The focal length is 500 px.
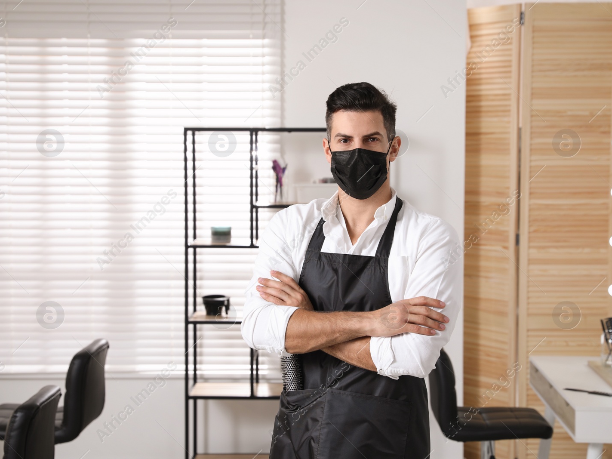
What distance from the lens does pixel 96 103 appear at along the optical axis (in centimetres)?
290

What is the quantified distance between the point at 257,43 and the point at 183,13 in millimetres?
458

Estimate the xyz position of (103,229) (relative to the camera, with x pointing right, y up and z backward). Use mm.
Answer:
(-1187, 0, -2925)

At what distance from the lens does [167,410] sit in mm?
2944

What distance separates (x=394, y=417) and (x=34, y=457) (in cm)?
129

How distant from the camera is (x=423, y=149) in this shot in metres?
2.78

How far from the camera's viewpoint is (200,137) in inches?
113

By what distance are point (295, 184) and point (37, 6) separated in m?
1.83

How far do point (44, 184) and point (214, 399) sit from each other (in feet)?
5.27

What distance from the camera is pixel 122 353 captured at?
2950 mm

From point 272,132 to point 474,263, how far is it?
1411mm

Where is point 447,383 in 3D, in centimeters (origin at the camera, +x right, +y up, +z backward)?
(61, -67, -215)

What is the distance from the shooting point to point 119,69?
114 inches

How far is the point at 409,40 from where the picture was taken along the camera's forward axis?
276cm

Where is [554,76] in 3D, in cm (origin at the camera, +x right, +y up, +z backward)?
(140, 86, -280)

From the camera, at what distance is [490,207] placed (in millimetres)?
2883

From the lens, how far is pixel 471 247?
2932mm

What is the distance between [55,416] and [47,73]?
1.95 m
